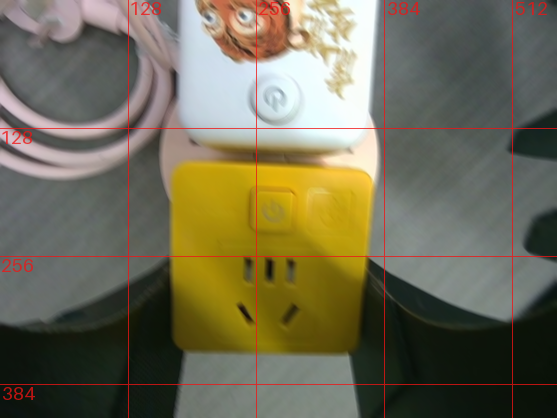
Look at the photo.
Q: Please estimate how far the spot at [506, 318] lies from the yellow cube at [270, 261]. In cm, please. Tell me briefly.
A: ~24 centimetres
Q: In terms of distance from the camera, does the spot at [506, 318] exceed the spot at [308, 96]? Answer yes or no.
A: yes
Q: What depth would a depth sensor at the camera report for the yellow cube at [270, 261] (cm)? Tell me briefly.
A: 10 centimetres or so.
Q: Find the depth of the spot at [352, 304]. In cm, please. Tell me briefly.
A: About 10 centimetres from the camera.
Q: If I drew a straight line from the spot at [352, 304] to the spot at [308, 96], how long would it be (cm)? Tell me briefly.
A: 6 centimetres or so.
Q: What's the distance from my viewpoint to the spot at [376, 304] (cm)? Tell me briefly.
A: Around 10 centimetres.
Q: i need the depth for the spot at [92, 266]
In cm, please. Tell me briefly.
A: Roughly 19 centimetres.
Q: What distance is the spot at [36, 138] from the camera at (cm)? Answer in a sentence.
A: It's roughly 17 centimetres from the lens.
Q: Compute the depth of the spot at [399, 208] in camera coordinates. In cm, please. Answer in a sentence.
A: The camera is 22 centimetres from the spot at [399, 208].
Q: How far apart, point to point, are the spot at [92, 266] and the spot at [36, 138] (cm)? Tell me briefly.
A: Roughly 7 centimetres.
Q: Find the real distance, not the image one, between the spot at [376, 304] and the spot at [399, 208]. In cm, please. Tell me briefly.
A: approx 14 centimetres
